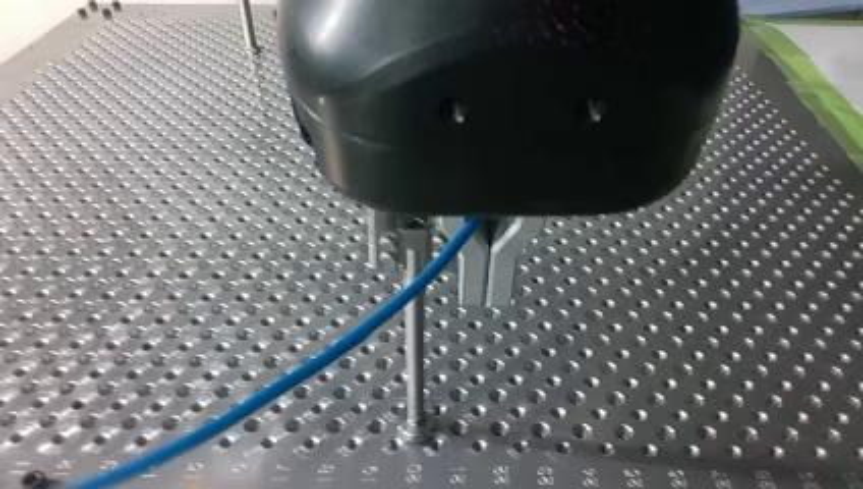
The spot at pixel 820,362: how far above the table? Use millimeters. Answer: 0
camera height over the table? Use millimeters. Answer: 254
